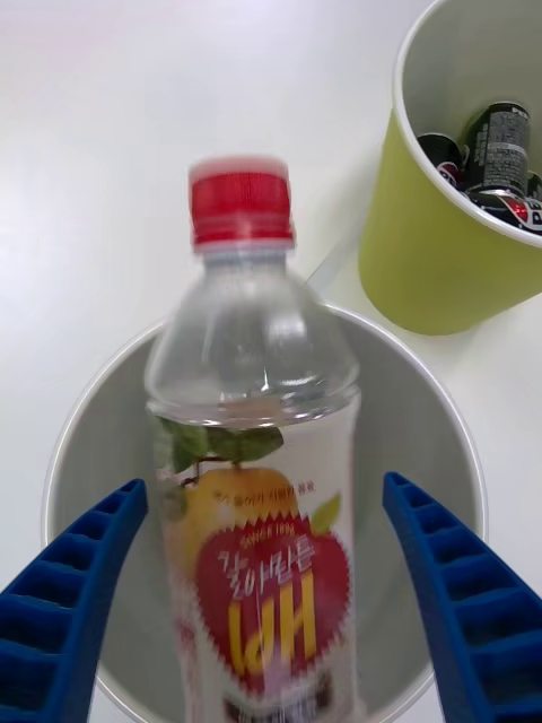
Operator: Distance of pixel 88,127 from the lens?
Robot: 0.506m
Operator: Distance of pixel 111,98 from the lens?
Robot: 0.518m
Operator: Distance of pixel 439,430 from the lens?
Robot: 0.224m
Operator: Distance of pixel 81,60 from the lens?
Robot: 0.530m
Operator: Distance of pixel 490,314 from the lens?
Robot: 0.383m
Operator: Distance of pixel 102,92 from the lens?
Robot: 0.520m
